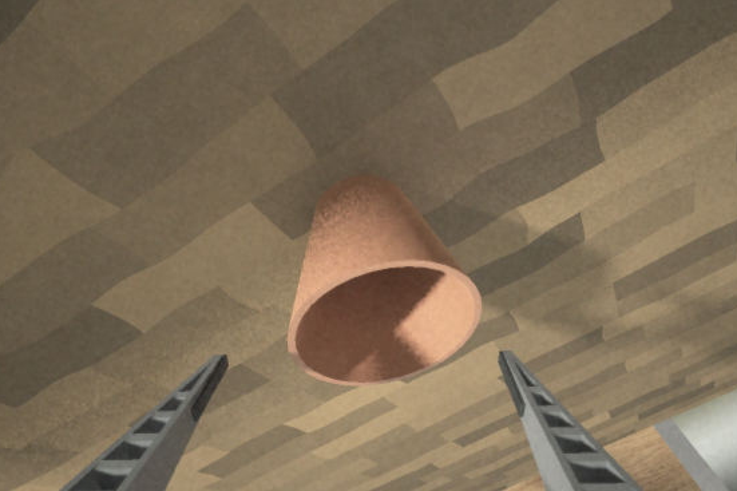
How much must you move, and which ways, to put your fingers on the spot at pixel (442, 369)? 0.062 meters right / 0.171 meters down / 0.162 meters forward
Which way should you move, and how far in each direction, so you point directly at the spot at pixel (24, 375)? 0.233 meters left / 0.088 meters down
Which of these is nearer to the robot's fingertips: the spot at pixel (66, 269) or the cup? The cup
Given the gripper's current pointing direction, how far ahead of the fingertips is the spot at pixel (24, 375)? Around 0.079 meters
